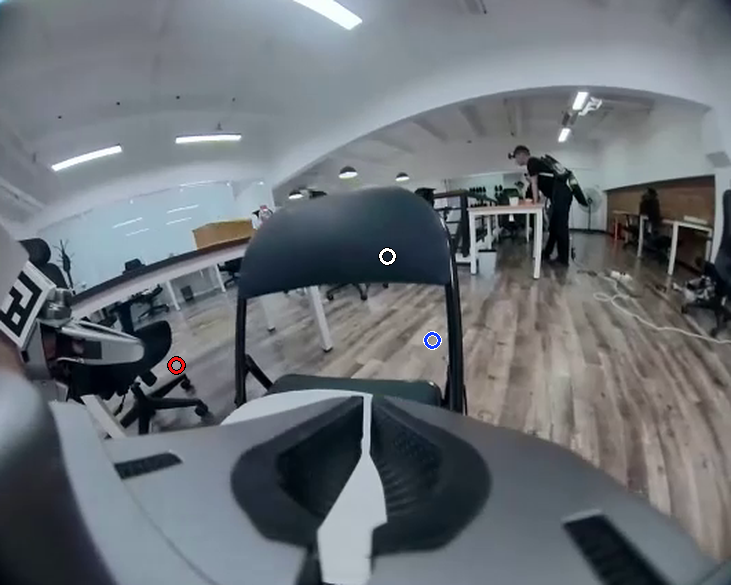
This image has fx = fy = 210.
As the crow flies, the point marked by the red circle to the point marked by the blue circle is 1.95 m.
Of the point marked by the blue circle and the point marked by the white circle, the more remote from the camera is the point marked by the blue circle.
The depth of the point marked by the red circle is 1.28 m.
